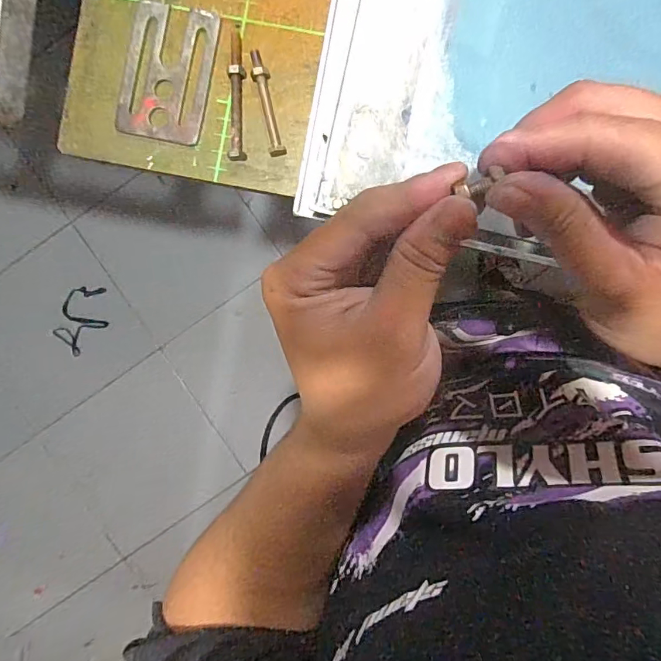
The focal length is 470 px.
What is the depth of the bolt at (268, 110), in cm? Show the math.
Opposite edges: (254, 49), (279, 157)
Actual size ≈ 6.6 cm
Size in the image = √((279 - 254)² + (157 - 49)²) = 111 px
Distance = focal length · actual size / size in the image = 470 · 6.6 / 111 = 27.9 cm
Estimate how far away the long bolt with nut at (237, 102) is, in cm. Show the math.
Opposite edges: (237, 27), (237, 162)
Actual size ≈ 8.1 cm
Size in the image = 162 - 27 = 135 px
Distance = focal length · actual size / size in the image = 470 · 8.1 / 135 = 28.2 cm
